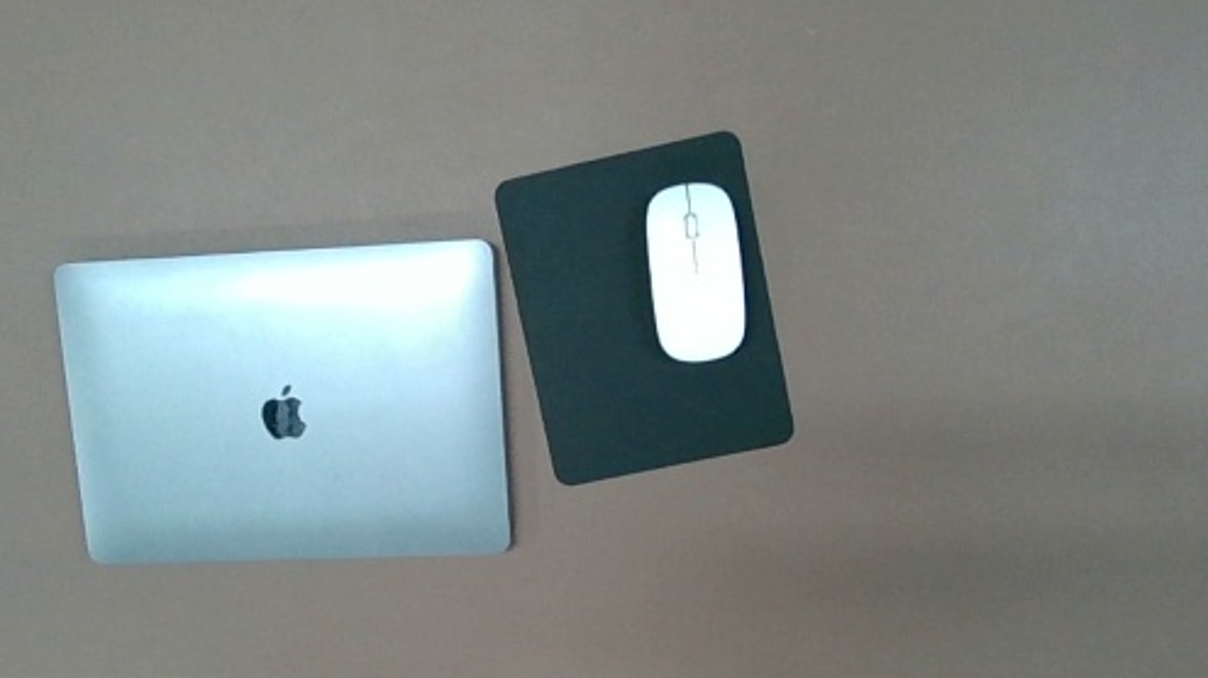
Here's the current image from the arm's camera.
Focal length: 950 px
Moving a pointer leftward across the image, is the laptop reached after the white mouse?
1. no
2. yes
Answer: 2.
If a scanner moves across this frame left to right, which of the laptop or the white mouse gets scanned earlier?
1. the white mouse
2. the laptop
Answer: 2.
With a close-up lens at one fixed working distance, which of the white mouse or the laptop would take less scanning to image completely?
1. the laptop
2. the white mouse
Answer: 2.
